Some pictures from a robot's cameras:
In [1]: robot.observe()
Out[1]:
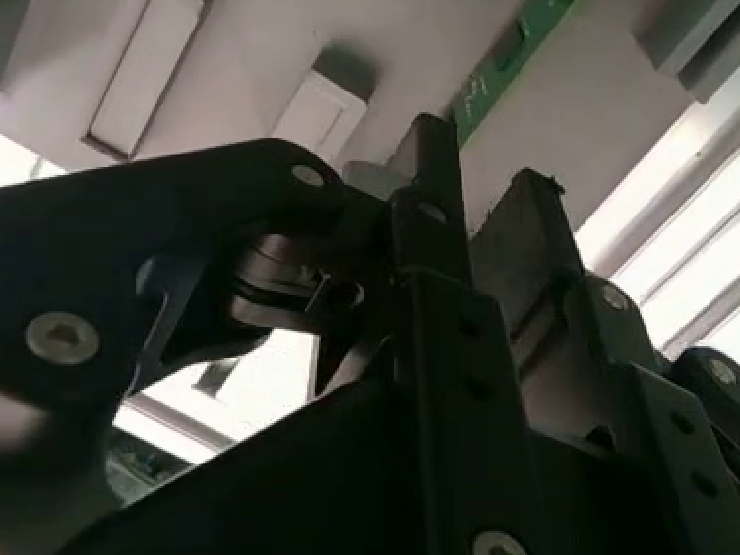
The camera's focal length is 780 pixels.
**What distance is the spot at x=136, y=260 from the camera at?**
around 0.087 metres

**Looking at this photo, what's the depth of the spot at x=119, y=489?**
around 0.076 metres

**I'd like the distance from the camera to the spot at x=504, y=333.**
around 0.096 metres

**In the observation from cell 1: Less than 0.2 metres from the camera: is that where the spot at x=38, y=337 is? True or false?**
true

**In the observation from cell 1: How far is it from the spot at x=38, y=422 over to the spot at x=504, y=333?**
around 0.052 metres

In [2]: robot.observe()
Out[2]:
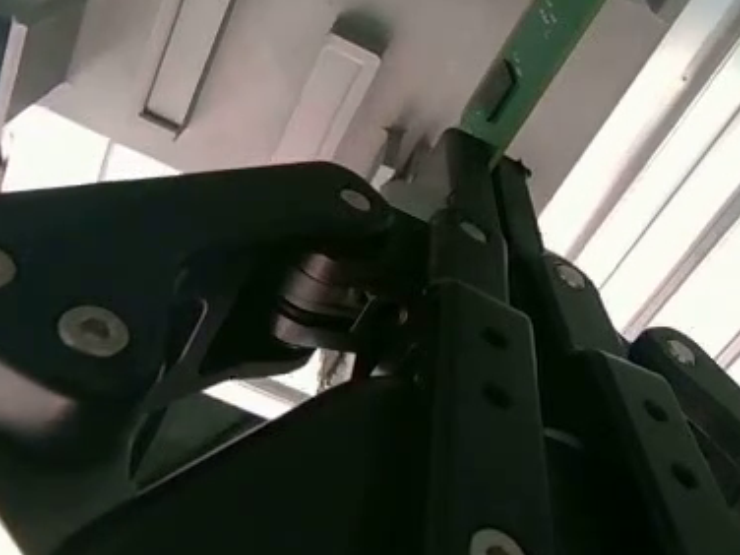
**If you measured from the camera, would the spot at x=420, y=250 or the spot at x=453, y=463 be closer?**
the spot at x=453, y=463

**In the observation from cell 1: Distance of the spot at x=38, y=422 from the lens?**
around 0.070 metres

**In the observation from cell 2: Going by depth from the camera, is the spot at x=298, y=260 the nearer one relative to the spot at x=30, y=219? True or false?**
false

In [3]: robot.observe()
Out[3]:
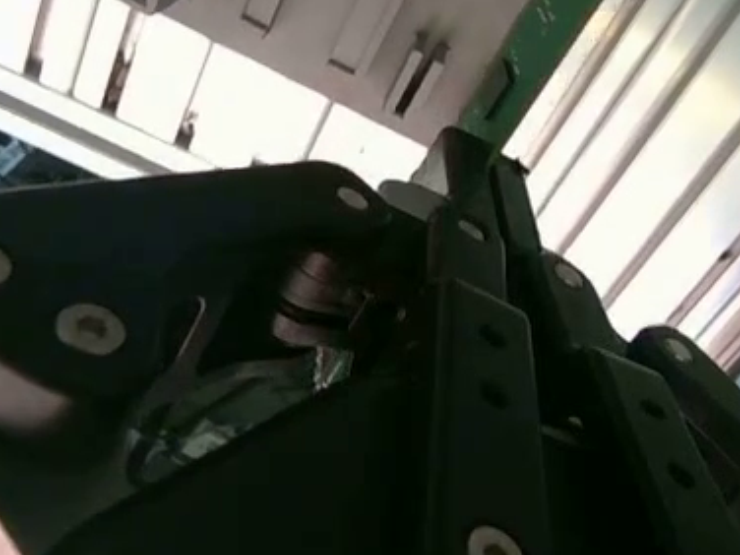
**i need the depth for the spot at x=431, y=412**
around 0.080 metres

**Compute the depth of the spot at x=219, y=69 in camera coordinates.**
around 0.377 metres

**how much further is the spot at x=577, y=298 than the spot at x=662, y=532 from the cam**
around 0.048 metres

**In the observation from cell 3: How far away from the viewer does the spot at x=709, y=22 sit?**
around 0.331 metres

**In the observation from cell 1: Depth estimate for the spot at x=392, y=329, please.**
around 0.097 metres

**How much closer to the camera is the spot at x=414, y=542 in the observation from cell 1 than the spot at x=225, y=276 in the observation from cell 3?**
0.032 metres

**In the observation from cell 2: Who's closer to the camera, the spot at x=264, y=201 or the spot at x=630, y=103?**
the spot at x=264, y=201

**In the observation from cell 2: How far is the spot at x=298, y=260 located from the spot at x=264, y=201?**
around 0.010 metres

